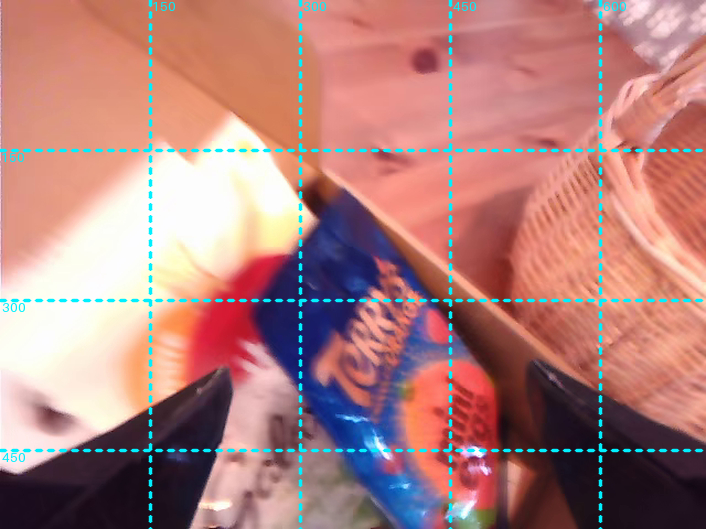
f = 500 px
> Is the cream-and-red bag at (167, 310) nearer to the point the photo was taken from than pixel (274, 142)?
yes
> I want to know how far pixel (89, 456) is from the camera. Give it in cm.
8.7 cm
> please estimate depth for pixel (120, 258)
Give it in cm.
18.5 cm
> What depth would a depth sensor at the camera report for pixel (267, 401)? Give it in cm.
19.5 cm
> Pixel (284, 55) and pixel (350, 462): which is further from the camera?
pixel (284, 55)
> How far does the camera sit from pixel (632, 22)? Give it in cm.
62.6 cm
